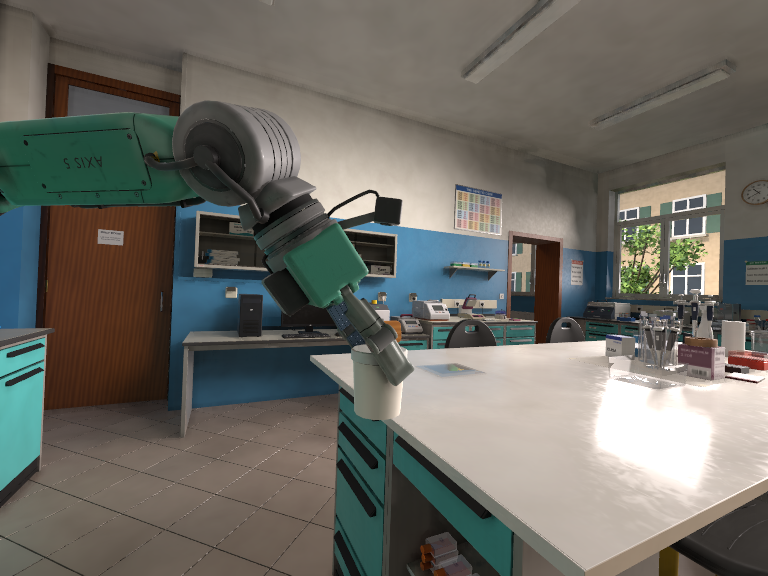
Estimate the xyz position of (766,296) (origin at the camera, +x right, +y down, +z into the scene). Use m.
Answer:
(4.666, 0.104, 4.105)

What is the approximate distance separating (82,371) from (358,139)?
3740mm

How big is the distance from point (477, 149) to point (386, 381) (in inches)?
202.96

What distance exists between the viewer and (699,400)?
1.06 m

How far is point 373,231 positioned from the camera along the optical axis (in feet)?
13.54

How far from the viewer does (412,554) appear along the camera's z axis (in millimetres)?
1008

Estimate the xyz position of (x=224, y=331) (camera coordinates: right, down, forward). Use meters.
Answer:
(-1.600, 0.436, 3.376)

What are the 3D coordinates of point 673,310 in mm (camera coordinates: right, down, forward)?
(3945, 307, 4586)

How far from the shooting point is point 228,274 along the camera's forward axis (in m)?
3.43

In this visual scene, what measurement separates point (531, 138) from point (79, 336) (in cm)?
583.2

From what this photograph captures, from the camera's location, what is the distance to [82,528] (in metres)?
1.65

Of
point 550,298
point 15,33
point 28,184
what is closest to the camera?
point 28,184

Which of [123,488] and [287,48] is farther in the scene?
[287,48]

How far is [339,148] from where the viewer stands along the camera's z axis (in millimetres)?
3935

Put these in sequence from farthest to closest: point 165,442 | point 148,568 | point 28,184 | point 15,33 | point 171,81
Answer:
point 171,81 → point 15,33 → point 165,442 → point 148,568 → point 28,184

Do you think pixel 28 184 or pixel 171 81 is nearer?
pixel 28 184

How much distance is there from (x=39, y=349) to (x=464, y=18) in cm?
383.3

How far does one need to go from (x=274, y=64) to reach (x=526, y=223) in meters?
4.01

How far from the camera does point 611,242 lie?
5873 millimetres

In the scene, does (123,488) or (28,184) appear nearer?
(28,184)

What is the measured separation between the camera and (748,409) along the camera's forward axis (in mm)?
983

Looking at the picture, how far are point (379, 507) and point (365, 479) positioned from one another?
118 mm

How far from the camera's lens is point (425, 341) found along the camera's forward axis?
11.919 ft
